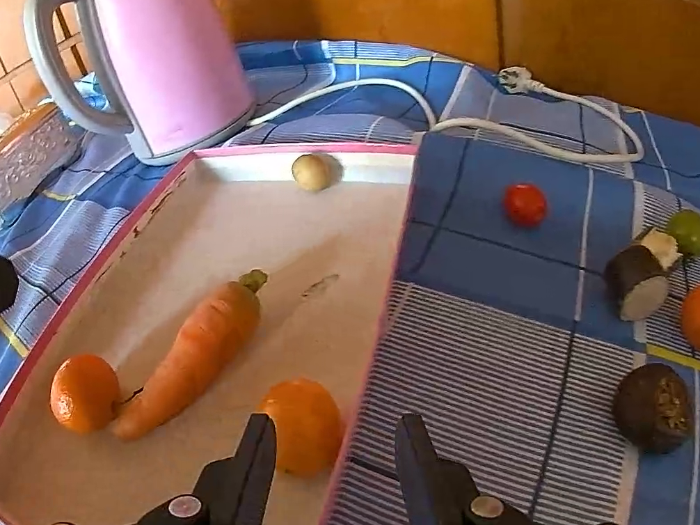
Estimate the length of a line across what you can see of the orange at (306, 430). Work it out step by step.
True size ~ 3.9 cm
Opposite edges: (289, 379), (320, 473)
Apparent size = sqrt((320 - 289)**2 + (473 - 379)**2) = 99 px
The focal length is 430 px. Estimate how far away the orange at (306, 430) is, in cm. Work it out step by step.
Distance = focal length * true size / apparent size = 430 * 3.9 / 99 = 16.9 cm
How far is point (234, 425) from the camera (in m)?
0.191
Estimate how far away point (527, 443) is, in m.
0.167
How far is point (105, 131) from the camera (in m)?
0.340
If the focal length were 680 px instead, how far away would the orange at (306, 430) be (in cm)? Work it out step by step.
Distance = focal length * true size / apparent size = 680 * 3.9 / 99 = 26.8 cm
